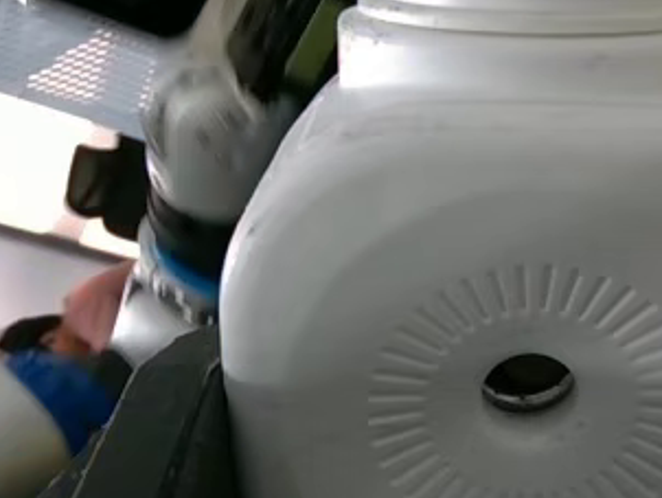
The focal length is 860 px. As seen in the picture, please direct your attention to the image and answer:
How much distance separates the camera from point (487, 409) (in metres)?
0.077

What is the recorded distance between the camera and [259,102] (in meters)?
0.205

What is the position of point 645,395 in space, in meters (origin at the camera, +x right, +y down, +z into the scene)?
(0.028, 0.013, 0.072)

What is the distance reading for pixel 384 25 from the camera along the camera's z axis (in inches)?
2.98

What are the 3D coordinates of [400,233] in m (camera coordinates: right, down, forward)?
(0.006, -0.001, 0.069)

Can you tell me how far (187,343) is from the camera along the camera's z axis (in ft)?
0.289

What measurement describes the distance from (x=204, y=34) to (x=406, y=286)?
0.450ft

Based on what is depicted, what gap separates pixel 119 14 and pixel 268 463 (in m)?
0.127

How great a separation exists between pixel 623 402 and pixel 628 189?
0.064 ft

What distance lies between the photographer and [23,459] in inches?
12.61

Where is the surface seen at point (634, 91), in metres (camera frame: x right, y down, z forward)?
(0.026, -0.013, 0.069)

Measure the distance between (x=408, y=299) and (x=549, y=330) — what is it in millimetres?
12

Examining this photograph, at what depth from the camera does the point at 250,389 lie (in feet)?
0.250

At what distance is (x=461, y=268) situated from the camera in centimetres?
7.0

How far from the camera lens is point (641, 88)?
6.9 centimetres

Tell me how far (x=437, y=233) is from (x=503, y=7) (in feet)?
0.067

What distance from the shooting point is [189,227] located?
27.4 cm
